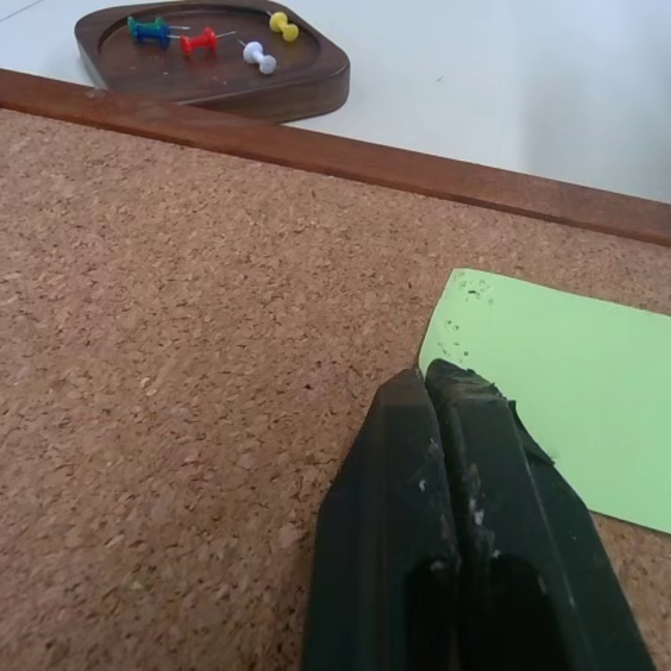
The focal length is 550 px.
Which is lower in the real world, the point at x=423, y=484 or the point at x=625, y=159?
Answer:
point at x=625, y=159
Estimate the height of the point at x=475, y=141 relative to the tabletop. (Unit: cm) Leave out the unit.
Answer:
0.0
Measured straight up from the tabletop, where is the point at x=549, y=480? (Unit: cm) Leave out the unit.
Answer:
3.4
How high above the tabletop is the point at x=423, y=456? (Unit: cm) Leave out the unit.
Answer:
3.7
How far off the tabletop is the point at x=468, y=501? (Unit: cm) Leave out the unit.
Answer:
3.9
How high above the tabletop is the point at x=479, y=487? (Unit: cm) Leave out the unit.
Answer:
3.9
